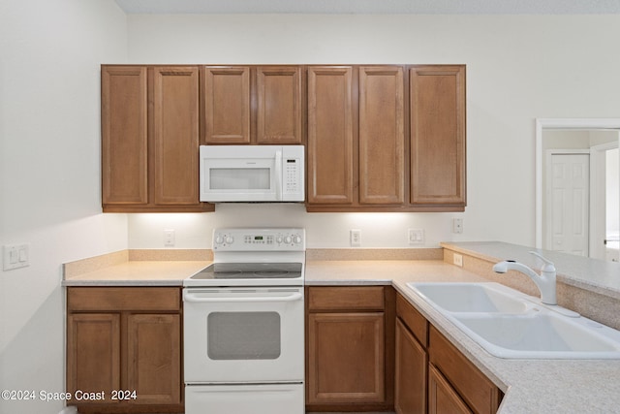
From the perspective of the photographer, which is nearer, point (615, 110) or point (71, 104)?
point (71, 104)

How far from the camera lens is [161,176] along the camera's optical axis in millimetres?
2297

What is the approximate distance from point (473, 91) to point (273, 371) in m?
2.53

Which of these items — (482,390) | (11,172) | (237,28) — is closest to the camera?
(482,390)

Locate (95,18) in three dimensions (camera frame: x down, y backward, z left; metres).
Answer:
(-1.28, -2.27, 1.47)

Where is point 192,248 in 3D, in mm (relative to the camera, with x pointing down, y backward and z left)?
(330, -2631, 934)

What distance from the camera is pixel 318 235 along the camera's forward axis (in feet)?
8.67

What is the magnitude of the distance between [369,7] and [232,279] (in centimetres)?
227

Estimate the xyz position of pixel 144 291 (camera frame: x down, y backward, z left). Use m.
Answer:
(0.51, -1.99, 0.99)

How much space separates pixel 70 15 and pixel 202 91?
850 millimetres

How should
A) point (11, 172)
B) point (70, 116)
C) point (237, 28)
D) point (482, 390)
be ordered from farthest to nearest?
point (237, 28)
point (70, 116)
point (11, 172)
point (482, 390)

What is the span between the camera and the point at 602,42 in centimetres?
266

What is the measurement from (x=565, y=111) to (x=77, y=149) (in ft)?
11.7

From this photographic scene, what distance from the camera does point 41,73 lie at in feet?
5.86

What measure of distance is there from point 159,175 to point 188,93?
1.98ft

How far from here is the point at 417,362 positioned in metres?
1.61

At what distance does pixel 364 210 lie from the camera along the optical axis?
2.35m

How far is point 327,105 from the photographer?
2.30 meters

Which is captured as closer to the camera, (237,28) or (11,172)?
(11,172)

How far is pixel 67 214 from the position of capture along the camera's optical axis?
6.54 feet

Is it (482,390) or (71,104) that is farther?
(71,104)

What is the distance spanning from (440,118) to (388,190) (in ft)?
1.99

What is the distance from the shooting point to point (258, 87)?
230 cm
